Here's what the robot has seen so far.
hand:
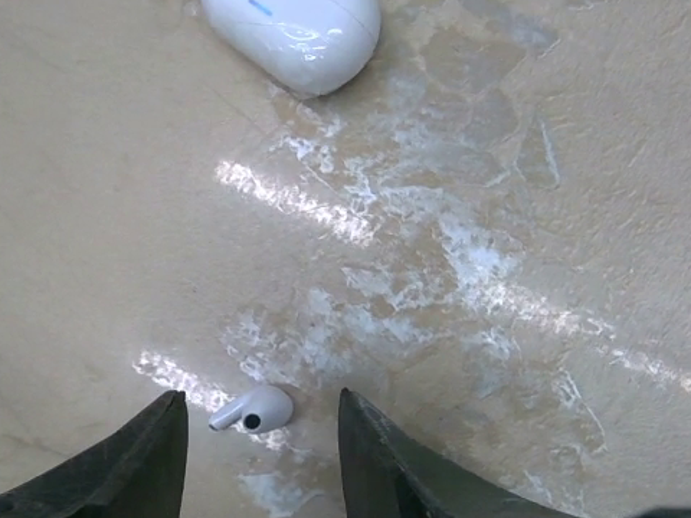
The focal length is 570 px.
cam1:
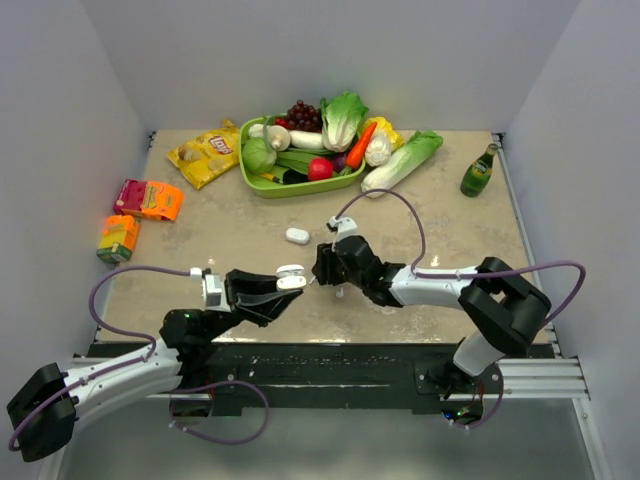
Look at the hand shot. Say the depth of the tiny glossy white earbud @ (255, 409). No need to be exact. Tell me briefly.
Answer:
About 186mm from the camera.
